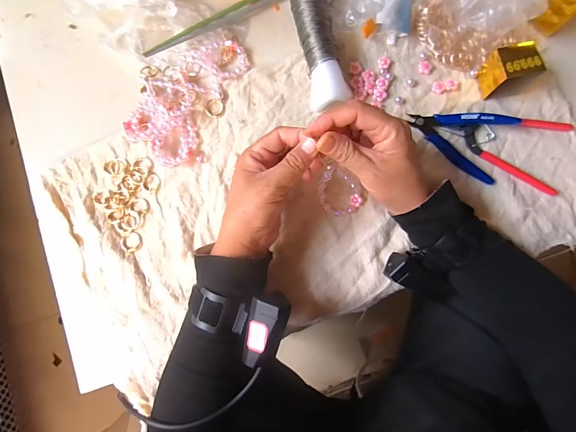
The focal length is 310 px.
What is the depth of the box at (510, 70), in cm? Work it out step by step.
Edges: (476, 81), (539, 52)
Physical size ≈ 7.8 cm
Size in pixels = √((539 − 476)² + (81 − 52)²) = 69 px
Depth = focal length × physical size / size in pixels = 310 × 7.8 / 69 = 35.0 cm
